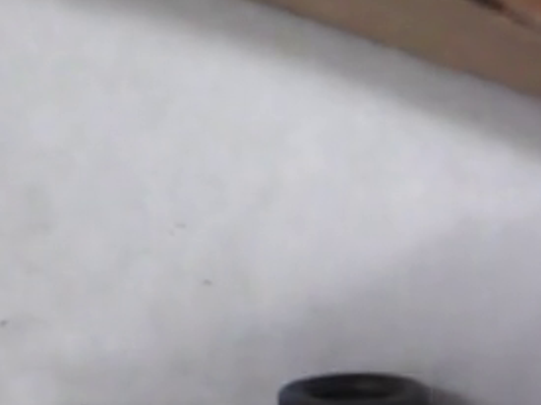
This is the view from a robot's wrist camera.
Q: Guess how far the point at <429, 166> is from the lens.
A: 141 mm
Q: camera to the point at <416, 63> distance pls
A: 140 mm
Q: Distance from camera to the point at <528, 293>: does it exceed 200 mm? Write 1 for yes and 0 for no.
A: 0
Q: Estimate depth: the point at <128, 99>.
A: 147 mm
